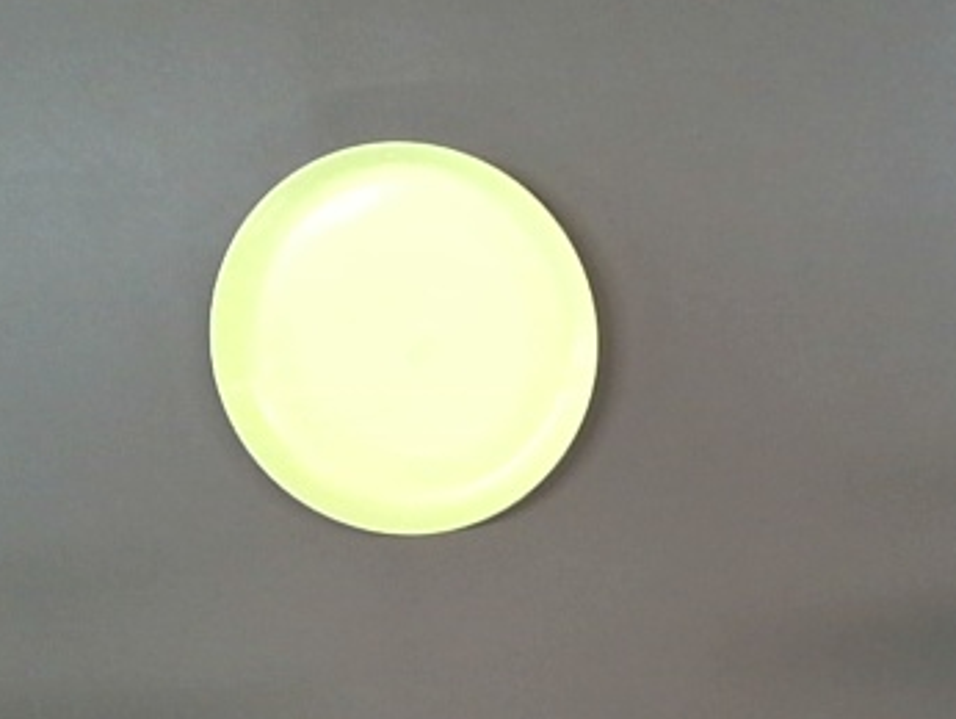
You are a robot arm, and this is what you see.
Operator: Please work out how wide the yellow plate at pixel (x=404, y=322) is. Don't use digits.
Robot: Nineteen centimetres
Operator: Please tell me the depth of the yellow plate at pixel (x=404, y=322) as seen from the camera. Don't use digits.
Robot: Fifty-two centimetres
